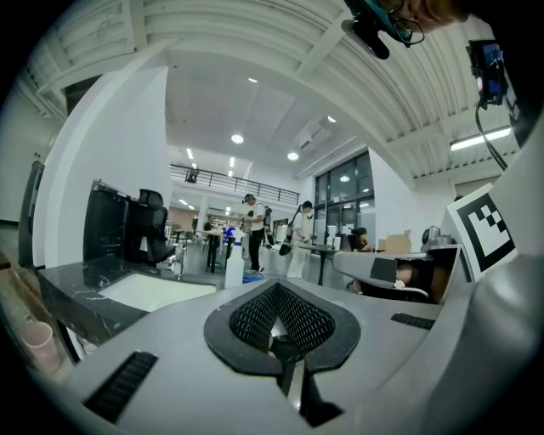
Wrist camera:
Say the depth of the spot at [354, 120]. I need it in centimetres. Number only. 124.5
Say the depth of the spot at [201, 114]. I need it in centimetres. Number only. 417.2
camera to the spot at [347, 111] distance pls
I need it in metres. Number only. 1.162
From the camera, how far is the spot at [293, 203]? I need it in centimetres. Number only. 768.6
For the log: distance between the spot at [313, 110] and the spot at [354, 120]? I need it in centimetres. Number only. 412.7
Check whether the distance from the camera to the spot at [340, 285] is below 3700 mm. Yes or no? yes
